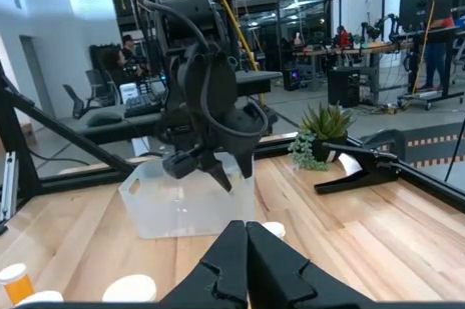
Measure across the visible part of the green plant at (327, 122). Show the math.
Actual size ≈ 9.1 cm
Opposite edges: (302, 119), (349, 125)
Apparent size = √((349 - 302)² + (125 - 119)²) = 47 px
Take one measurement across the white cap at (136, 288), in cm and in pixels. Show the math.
Actual size ≈ 4.3 cm
Opposite edges: (107, 288), (155, 288)
Apparent size = 155 - 107 = 48 px
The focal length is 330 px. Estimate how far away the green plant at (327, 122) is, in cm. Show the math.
Distance from the camera = focal length · actual size / apparent size = 330 · 9.1 / 47 = 63.9 cm
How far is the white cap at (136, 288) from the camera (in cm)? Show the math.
Distance from the camera = focal length · actual size / apparent size = 330 · 4.3 / 48 = 29.6 cm
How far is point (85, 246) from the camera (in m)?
0.489
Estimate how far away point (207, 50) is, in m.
0.352
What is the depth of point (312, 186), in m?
0.581
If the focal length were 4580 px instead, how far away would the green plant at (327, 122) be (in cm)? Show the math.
Distance from the camera = focal length · actual size / apparent size = 4580 · 9.1 / 47 = 886.8 cm
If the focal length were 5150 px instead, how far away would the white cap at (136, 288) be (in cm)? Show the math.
Distance from the camera = focal length · actual size / apparent size = 5150 · 4.3 / 48 = 461.4 cm
